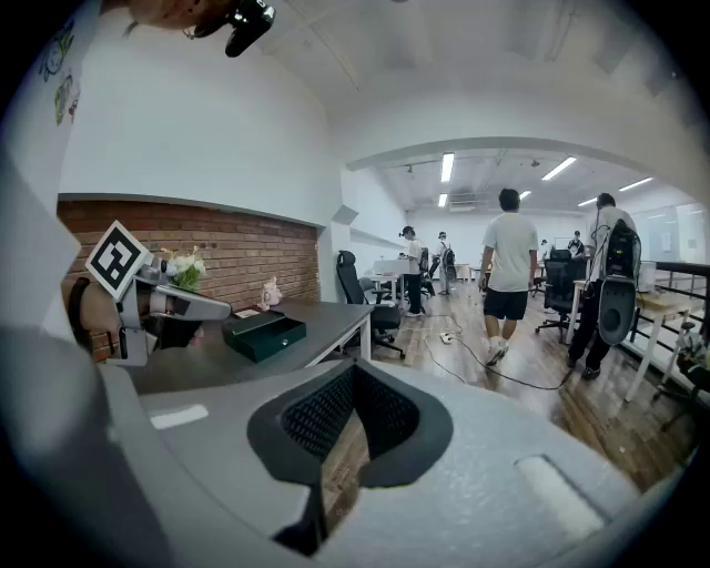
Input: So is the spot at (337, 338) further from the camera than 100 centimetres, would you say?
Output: nope
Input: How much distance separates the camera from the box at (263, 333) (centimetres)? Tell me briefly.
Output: Relative to the camera, the box at (263, 333) sits at a depth of 60.5 centimetres.
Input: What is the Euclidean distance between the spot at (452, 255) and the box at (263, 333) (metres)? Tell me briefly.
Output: The distance of the spot at (452, 255) from the box at (263, 333) is about 4.352 metres.
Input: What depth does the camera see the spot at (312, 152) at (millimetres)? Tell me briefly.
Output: Relative to the camera, the spot at (312, 152) sits at a depth of 1422 millimetres.
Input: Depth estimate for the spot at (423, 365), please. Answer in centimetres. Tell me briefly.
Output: Measured from the camera, the spot at (423, 365) is 144.9 centimetres away.
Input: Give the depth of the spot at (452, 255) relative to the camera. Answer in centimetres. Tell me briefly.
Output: From the lens, the spot at (452, 255) is about 382.8 centimetres away.
